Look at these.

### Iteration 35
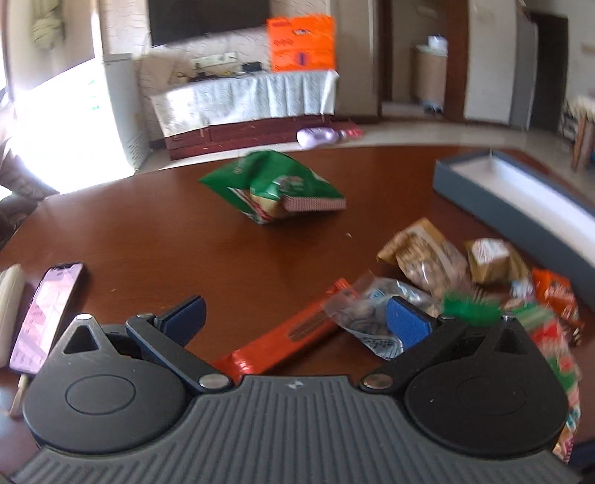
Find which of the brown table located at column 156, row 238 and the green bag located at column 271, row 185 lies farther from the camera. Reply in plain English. The brown table, by depth.
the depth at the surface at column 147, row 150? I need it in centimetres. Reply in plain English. Close to 193.0 cm.
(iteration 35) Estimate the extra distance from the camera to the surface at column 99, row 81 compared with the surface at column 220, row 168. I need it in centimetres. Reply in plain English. The surface at column 99, row 81 sits 86.3 cm further back.
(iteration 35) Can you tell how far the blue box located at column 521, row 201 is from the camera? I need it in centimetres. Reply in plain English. Maybe 31.6 cm.

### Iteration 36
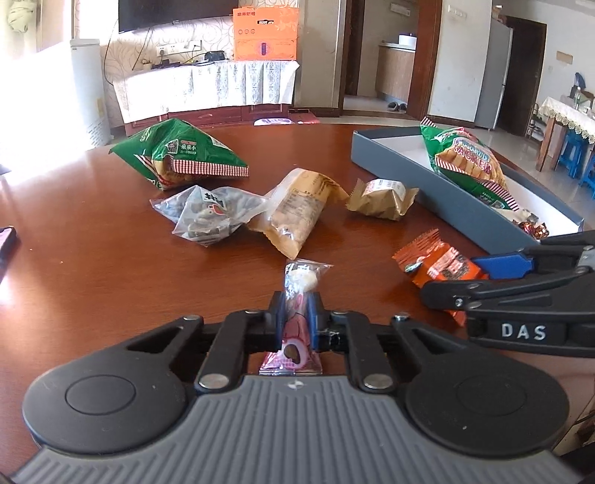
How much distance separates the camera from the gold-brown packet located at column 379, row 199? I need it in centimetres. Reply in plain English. It's about 24.5 cm away.
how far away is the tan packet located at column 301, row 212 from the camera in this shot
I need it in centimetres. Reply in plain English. Maybe 21.0 cm.
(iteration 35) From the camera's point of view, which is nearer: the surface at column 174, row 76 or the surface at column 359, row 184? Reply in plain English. The surface at column 359, row 184, by the look of it.
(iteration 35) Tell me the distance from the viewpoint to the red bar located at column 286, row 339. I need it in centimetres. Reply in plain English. Around 18.3 cm.

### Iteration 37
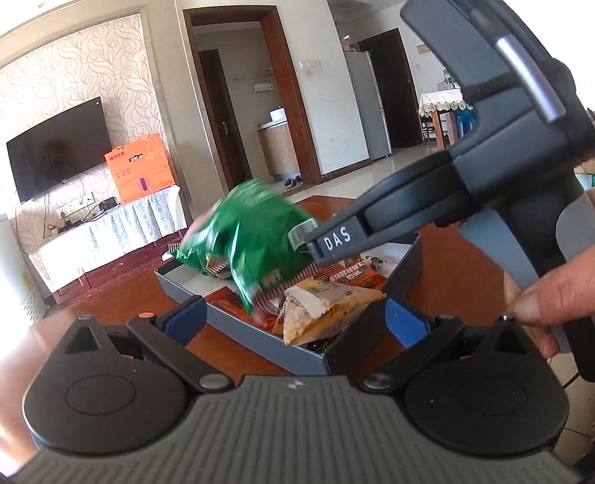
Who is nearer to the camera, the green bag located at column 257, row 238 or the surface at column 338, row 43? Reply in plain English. Going with the green bag located at column 257, row 238.
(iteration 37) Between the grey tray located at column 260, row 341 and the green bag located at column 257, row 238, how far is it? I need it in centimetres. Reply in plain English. Estimated: 7.4 cm.
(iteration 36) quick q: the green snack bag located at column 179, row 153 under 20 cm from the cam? No.
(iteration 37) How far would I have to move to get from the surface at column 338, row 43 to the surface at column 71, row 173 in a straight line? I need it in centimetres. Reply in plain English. I get 310.0 cm.
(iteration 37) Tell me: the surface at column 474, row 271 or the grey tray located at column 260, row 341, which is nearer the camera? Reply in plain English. That would be the grey tray located at column 260, row 341.
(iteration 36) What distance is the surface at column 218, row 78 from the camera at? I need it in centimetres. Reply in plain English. 152.4 cm, roughly.
